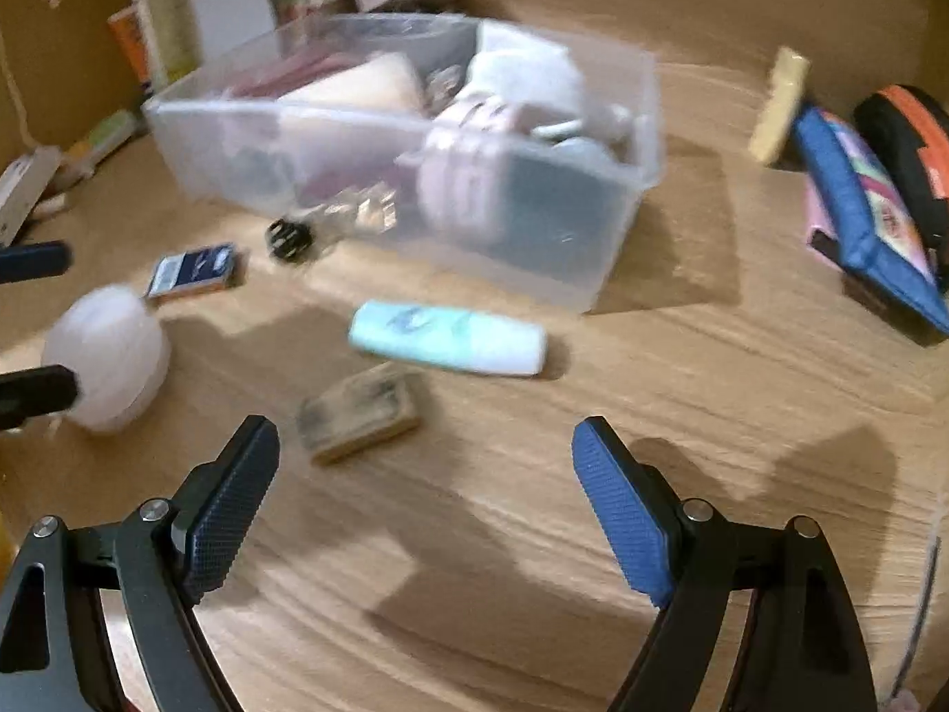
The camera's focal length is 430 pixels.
(1) Along whichever side is longest, how long is the grubby eraser block at (370, 405), in inches? Just the number.
Solution: 1.6
